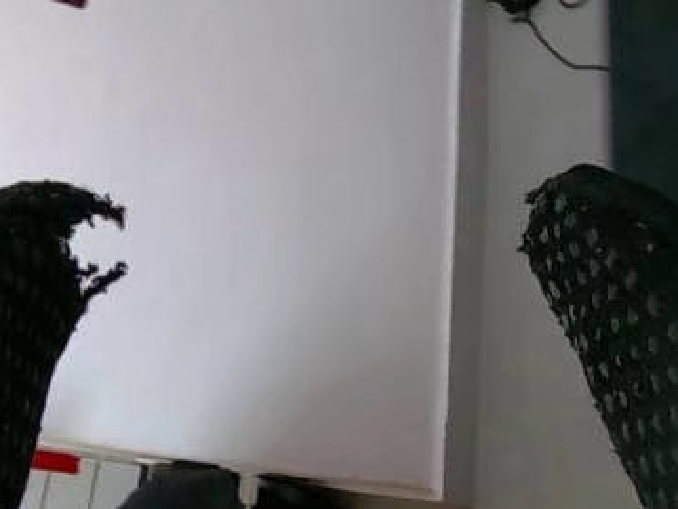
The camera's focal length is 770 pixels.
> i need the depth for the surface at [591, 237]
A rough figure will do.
The camera is 9 cm from the surface at [591, 237].
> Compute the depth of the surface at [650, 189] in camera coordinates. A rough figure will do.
It's roughly 9 cm from the lens.
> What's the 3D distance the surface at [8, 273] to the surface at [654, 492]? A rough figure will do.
I get 7 cm.
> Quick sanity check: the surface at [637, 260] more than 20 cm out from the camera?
no
